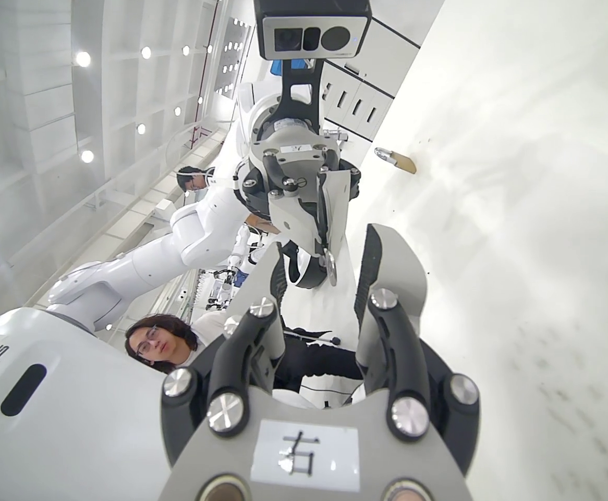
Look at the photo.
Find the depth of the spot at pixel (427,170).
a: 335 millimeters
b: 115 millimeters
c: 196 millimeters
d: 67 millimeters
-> a
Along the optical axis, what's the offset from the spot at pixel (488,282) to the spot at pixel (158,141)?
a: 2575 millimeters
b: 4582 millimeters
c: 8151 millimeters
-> b
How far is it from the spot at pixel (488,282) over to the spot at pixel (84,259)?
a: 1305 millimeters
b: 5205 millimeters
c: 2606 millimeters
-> b
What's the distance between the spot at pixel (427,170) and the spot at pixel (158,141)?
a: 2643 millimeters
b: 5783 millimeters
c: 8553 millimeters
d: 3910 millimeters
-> b
